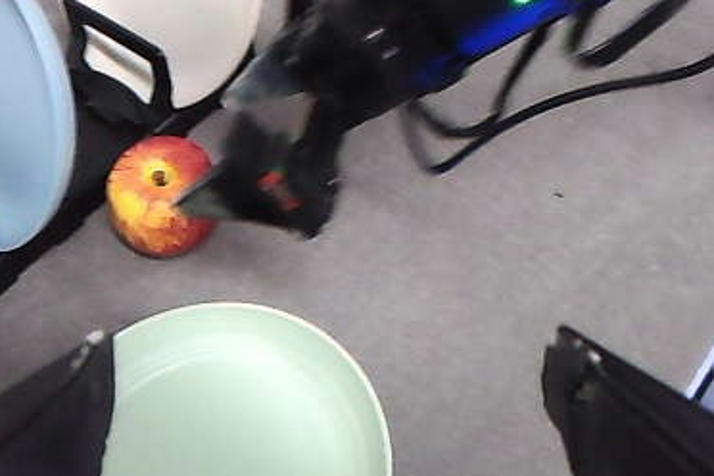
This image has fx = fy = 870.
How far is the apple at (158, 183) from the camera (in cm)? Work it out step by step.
Real span ≈ 7.6 cm
Edges: (155, 136), (163, 255)
Apparent span = √((163 − 155)² + (255 − 136)²) = 119 px
Distance from the camera = focal length × real span / apparent span = 870 × 7.6 / 119 = 55.6 cm
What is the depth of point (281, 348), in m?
0.513
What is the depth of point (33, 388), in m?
0.110
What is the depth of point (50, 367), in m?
0.117
